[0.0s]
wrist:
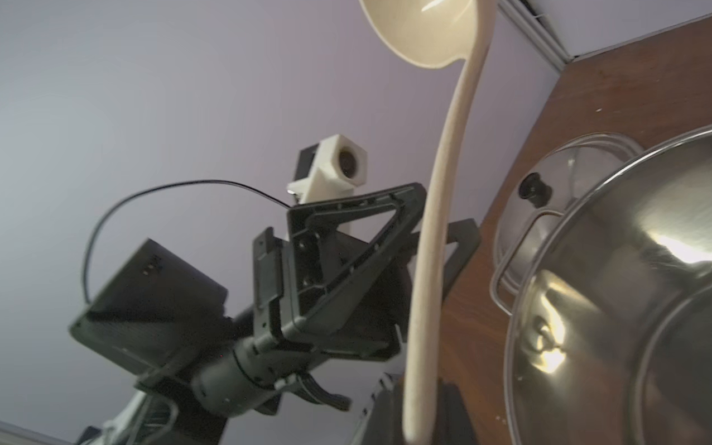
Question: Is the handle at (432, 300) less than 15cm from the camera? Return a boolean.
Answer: true

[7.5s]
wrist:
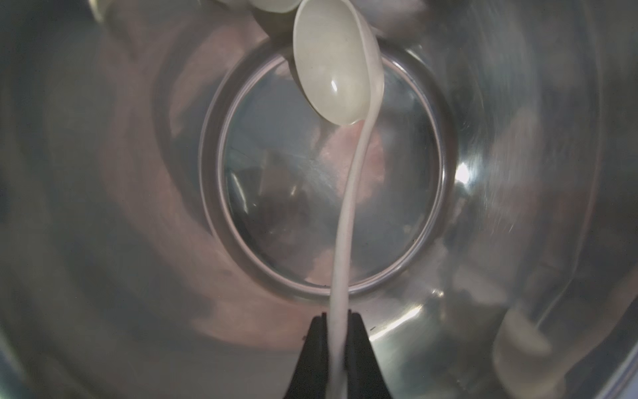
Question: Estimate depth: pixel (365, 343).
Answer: 7cm

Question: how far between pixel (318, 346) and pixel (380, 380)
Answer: 2cm

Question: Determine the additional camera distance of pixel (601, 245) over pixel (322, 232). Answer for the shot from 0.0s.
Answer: 8cm

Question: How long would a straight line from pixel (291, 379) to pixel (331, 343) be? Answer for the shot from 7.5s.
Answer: 2cm

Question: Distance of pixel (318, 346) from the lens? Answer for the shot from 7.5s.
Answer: 7cm

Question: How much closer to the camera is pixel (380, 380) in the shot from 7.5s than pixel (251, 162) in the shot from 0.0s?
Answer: 61cm

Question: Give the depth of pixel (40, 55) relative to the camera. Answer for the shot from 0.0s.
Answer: 58cm

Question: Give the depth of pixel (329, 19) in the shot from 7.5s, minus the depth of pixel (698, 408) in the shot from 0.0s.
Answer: -16cm

